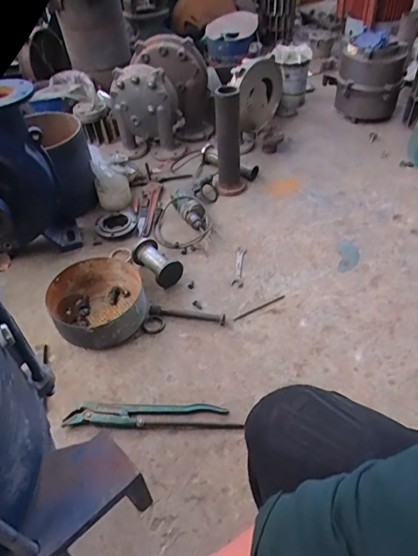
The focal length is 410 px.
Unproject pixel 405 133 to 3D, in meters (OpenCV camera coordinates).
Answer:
(0.844, -0.622, 1.763)

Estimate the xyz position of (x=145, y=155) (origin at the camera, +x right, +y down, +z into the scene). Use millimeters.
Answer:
(-278, -536, 1790)

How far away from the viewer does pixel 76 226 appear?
56.24 inches

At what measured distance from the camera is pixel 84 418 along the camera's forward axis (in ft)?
3.084

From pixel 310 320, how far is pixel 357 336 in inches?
4.99

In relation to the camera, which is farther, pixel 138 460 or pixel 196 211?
pixel 196 211

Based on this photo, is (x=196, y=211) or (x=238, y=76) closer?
(x=196, y=211)

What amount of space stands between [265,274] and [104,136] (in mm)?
1082

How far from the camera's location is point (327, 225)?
1.395m

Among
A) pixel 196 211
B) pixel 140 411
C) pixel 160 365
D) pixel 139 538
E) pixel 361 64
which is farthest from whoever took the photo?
pixel 361 64

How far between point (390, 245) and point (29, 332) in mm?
1132

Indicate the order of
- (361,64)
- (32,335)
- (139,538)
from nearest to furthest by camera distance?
(139,538) → (32,335) → (361,64)

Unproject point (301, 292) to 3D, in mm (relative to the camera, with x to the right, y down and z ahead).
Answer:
(277, 43, 1234)

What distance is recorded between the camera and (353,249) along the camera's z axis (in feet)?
4.285

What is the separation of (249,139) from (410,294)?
92.1 centimetres

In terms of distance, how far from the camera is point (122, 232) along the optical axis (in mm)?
1384

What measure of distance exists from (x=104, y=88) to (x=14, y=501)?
198.6 centimetres

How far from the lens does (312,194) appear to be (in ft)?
4.842

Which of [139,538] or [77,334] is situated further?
[77,334]

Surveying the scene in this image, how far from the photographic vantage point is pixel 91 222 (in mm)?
1469

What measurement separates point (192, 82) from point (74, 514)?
1.672 meters

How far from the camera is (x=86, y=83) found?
6.509 ft

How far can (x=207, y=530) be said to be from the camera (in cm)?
78.4
